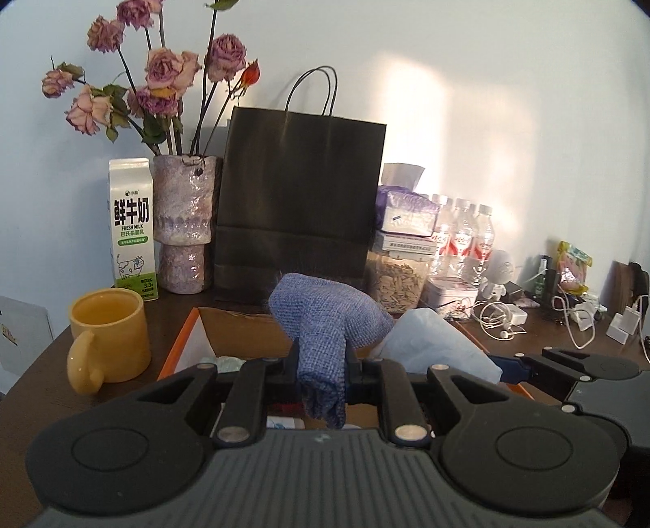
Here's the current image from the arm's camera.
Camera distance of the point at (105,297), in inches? ~11.8 in.
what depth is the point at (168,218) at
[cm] ~43.4 cm.
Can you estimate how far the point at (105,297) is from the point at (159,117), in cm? ~28.4 cm.
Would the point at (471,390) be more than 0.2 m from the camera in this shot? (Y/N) N.
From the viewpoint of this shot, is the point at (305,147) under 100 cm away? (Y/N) Y.
